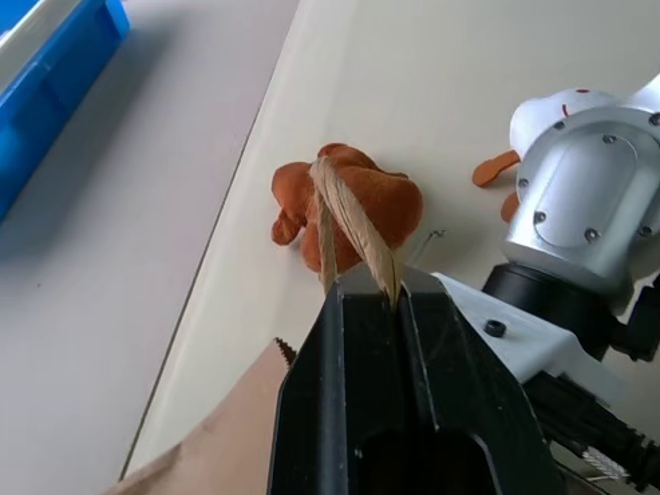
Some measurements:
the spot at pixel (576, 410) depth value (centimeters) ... 13.6
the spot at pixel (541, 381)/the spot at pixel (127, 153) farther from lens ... spot at pixel (127, 153)
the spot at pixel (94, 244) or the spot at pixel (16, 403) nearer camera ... spot at pixel (16, 403)
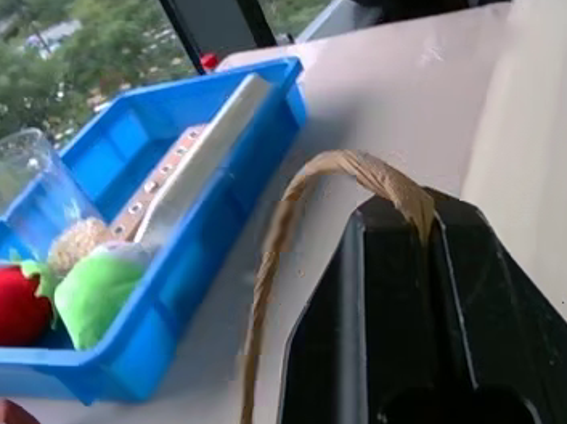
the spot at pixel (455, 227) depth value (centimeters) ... 7.7
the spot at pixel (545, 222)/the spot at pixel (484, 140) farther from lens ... spot at pixel (484, 140)
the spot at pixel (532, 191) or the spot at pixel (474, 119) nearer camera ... spot at pixel (532, 191)
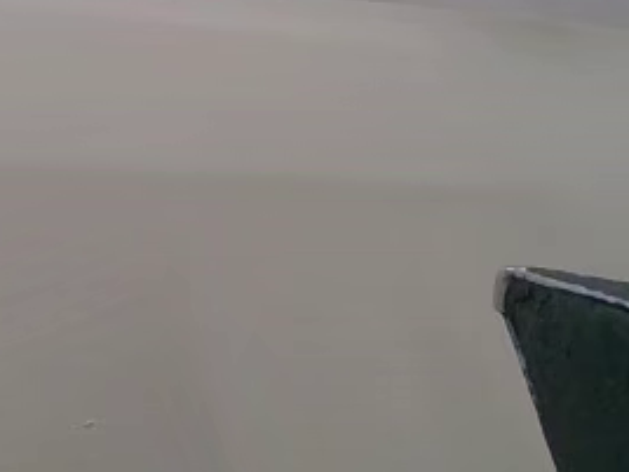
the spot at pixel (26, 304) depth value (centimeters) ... 11.9
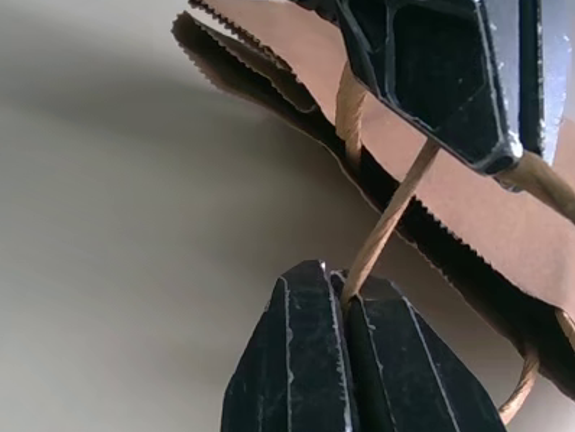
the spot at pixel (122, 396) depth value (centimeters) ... 14.1
